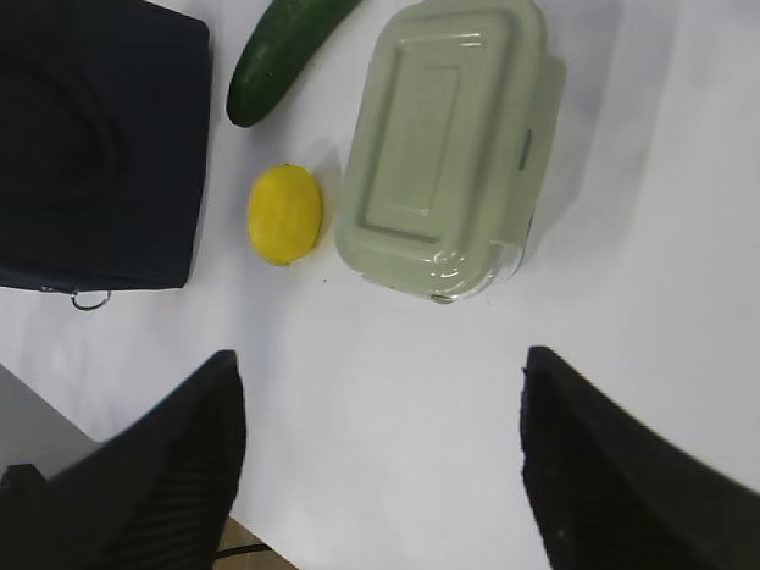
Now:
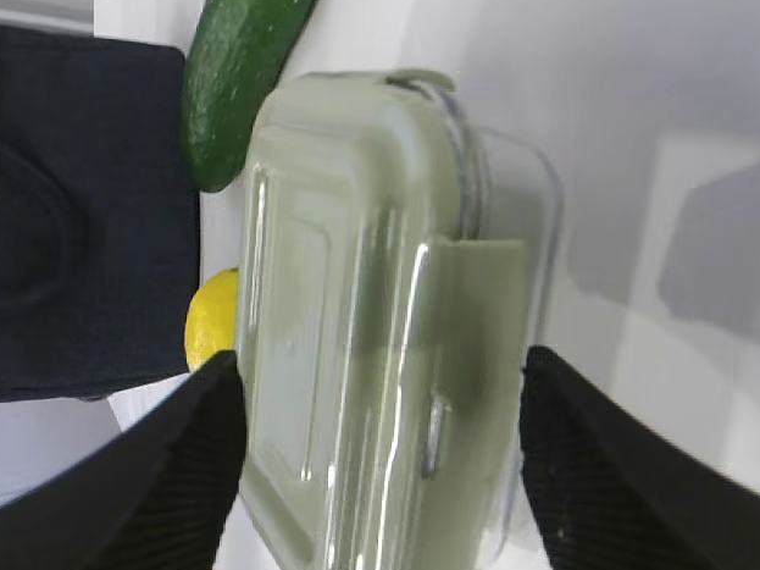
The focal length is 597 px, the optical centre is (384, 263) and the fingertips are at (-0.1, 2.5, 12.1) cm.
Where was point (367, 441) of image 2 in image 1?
[489, 153]
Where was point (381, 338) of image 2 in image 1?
[502, 102]
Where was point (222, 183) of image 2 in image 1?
[255, 120]
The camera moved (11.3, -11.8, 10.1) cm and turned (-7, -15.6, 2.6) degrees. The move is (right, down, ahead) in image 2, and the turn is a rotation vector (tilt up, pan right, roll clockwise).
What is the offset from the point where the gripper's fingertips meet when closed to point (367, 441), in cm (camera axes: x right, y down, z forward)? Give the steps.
Same point in image 1: (489, 153)
Lens distortion: small
Without the rotation = (489, 153) rotated by (7, 15.6, -2.6) degrees = (669, 52)
Parallax in y = 52 - 441 = -389 px
Pixels from centre = 52 - 263 = -211 px
Depth = (focal length · move down - pixels from centre · move ahead) / parallax = (597 · (-11.8) - (-211) · 10.1) / (-389) = (-7044.6 - (-2131.1)) / (-389) = -4913.5 / (-389) = 12.6 cm
Right of the camera = (x - centre x) · depth / focal length = (367 - 384) · 12.6 / 597 = -0.4 cm
Down from the camera = (y - centre y) · depth / focal length = (441 - 263) · 12.6 / 597 = 3.8 cm
From the fingertips = (right, down, depth) - fingertips = (-0.4, 3.8, 12.6) - (-0.1, 2.5, 12.1) = (-0.3, 1.3, 0.5) cm
Between the fingers? maybe
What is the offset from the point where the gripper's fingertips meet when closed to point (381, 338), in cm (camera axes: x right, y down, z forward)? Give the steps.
Same point in image 1: (502, 102)
Lens distortion: small
Without the rotation = (502, 102) rotated by (7, 15.6, -2.6) degrees = (685, -11)
Parallax in y = -11 - 338 = -349 px
Pixels from centre = -11 - 263 = -274 px
Depth = (focal length · move down - pixels from centre · move ahead) / parallax = (597 · (-11.8) - (-274) · 10.1) / (-349) = (-7044.6 - (-2767.4)) / (-349) = -4277.2 / (-349) = 12.3 cm
Right of the camera = (x - centre x) · depth / focal length = (381 - 384) · 12.3 / 597 = -0.1 cm
Down from the camera = (y - centre y) · depth / focal length = (338 - 263) · 12.3 / 597 = 1.5 cm
From the fingertips = (right, down, depth) - fingertips = (-0.1, 1.5, 12.3) - (-0.1, 2.5, 12.1) = (0.0, -1.0, 0.2) cm
Between the fingers? maybe
